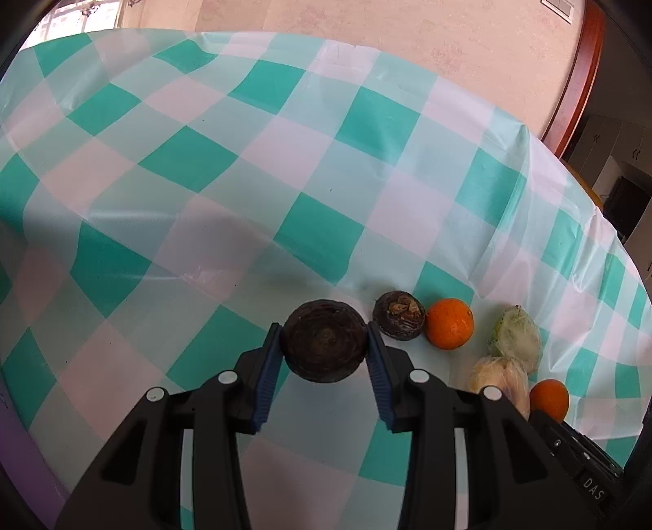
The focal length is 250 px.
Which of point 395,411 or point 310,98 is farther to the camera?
point 310,98

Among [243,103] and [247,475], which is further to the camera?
[243,103]

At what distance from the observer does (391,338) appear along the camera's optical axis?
0.162 m

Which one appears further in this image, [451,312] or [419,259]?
[419,259]

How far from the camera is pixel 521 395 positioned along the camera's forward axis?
11.4 centimetres

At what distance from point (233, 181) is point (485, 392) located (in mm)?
183

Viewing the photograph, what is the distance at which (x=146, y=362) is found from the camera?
0.105m

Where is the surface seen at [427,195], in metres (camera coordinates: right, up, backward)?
(0.084, 0.059, -0.187)

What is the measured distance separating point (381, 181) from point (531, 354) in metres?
0.192

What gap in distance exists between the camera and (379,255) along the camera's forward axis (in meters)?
0.191

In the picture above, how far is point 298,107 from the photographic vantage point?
0.614 ft

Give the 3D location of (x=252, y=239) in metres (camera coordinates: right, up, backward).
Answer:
(-0.045, 0.018, -0.151)

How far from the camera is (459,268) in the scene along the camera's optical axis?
19.2 centimetres

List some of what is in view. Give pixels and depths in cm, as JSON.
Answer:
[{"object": "smaller dark fruit", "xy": [399, 316], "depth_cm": 15.4}, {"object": "large dark brown round fruit", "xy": [324, 351], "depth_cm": 10.6}, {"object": "small orange", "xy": [449, 324], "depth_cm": 15.1}]

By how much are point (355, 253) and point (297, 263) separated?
0.047 meters

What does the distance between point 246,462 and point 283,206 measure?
16.2cm

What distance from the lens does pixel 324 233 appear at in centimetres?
18.3

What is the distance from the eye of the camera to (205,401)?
0.062 meters
